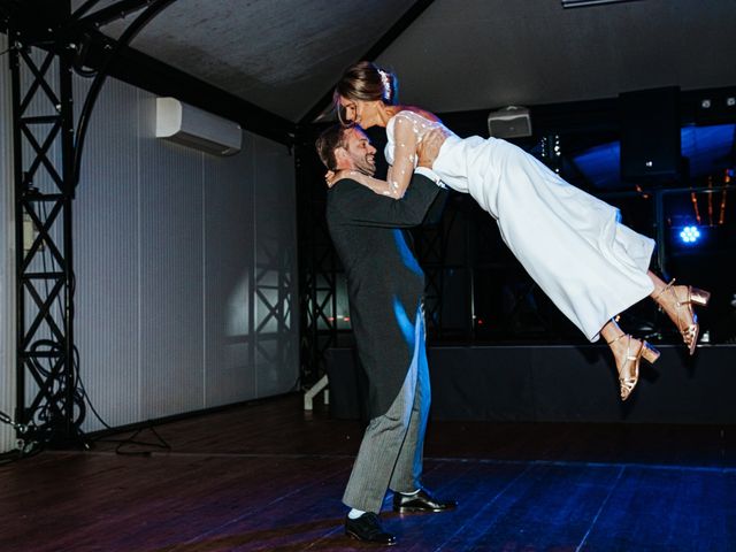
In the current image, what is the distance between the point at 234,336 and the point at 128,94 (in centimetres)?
274

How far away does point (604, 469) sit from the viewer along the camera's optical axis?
4223 mm

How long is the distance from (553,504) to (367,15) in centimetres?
582

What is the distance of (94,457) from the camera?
17.4ft

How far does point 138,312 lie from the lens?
7.05 metres

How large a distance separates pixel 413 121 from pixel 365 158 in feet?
0.73

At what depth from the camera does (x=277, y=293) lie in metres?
9.63

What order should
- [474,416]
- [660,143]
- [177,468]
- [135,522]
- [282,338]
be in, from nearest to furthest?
[135,522] → [177,468] → [474,416] → [660,143] → [282,338]

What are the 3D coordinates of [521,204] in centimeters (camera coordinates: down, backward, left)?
(-25, -289, -54)

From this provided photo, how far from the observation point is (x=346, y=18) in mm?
7895

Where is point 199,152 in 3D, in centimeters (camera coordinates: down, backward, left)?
(-121, -809, 165)

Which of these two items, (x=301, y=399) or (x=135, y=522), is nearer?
(x=135, y=522)

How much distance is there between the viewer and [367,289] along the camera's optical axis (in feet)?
9.60

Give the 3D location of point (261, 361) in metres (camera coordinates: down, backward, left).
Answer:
(0.95, -9.21, 1.18)

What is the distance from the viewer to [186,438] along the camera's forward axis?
6145 mm

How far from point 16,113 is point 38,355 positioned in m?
1.70

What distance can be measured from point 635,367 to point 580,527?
63 cm

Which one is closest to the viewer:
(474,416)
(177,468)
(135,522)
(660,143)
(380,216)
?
(380,216)

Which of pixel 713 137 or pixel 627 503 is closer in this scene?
pixel 627 503

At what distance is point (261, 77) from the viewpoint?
8.34 metres

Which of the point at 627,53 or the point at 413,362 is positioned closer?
the point at 413,362

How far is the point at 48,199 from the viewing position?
5801 millimetres

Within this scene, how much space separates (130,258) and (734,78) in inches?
238
